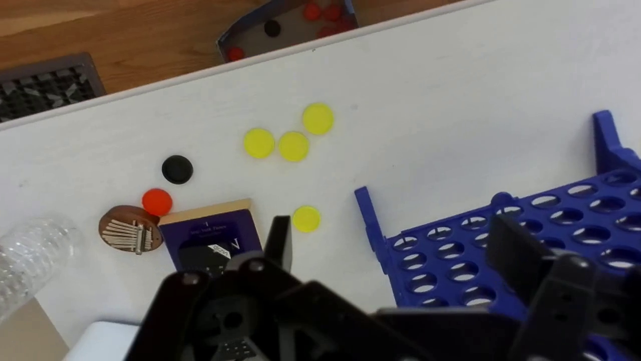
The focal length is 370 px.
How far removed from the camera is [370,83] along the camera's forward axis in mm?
375

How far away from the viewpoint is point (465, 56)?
36.6cm

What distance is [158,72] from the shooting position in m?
0.982

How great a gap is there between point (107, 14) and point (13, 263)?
0.795m

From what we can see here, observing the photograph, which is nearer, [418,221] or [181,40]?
[418,221]

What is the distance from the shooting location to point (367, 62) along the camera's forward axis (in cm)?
36.7

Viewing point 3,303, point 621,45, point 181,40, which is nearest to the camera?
point 3,303

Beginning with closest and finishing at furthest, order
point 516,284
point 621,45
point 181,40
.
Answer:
point 516,284 < point 621,45 < point 181,40

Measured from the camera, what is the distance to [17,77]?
0.987m

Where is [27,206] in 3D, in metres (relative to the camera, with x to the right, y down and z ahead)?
(-0.334, 0.027, 0.417)

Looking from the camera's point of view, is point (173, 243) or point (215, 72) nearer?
point (215, 72)

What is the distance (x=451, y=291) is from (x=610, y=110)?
0.906ft

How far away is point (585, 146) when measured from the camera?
1.322 feet

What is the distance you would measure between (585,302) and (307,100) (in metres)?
0.321

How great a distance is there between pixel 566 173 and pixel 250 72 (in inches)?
14.36

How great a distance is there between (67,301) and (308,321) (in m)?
0.508

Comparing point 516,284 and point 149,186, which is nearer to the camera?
point 516,284

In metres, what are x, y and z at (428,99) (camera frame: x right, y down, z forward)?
(0.110, -0.086, 0.381)

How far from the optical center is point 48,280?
38.9cm

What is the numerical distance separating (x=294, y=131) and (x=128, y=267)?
0.874 feet

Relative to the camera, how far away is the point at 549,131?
1.299ft

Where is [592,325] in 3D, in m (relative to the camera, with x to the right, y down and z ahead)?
(0.062, 0.033, 0.085)

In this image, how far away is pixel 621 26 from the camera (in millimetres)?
357
